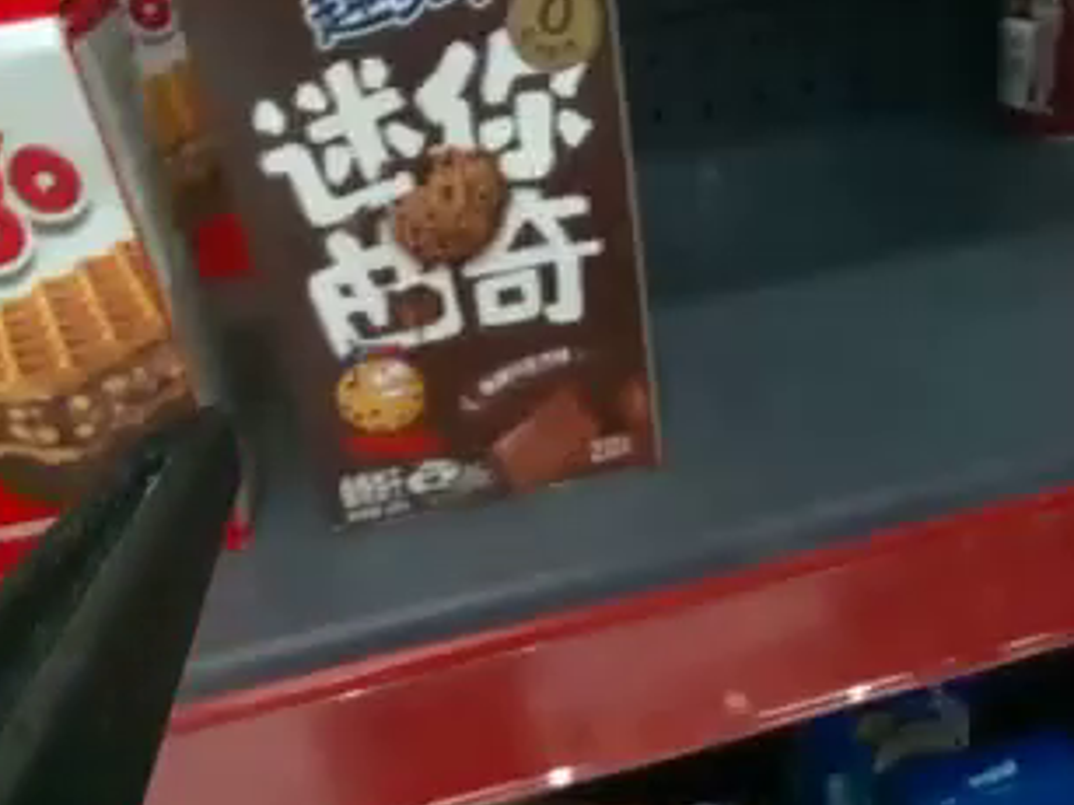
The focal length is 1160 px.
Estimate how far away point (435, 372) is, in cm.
28.6
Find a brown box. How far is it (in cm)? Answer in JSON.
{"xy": [393, 1], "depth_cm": 23.8}
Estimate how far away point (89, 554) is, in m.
0.101
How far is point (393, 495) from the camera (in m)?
0.303
